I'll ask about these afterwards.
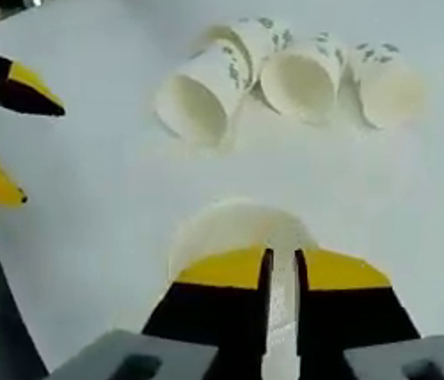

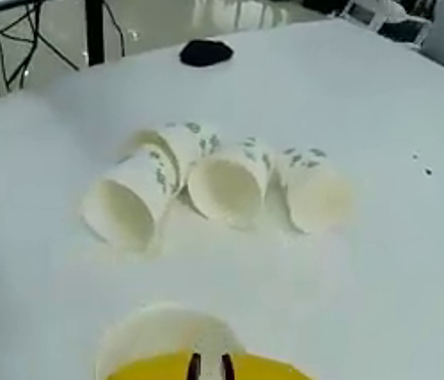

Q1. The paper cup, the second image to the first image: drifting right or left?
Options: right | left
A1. right

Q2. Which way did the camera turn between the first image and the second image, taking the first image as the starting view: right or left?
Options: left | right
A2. right

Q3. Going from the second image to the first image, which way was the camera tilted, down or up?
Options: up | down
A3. down

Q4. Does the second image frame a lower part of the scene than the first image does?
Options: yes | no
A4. no

